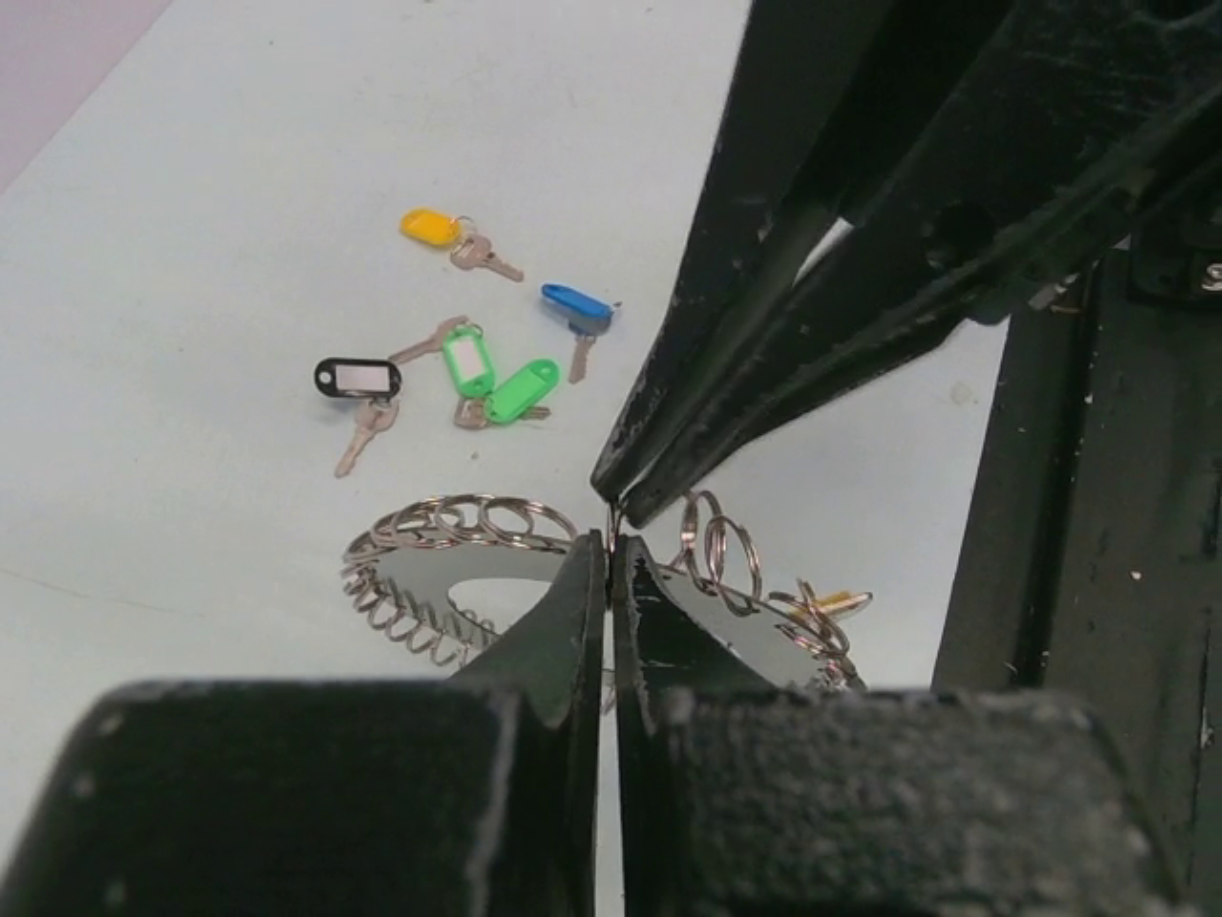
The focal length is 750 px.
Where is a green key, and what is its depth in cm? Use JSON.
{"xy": [524, 390], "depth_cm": 41.2}
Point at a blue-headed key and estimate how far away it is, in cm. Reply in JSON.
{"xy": [587, 316], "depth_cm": 42.1}
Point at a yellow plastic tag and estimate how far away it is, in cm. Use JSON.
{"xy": [430, 228], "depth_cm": 47.3}
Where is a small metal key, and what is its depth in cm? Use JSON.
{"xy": [472, 253], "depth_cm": 46.5}
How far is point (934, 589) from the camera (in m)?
0.346
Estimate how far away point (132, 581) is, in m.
0.400
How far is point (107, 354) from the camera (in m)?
0.470
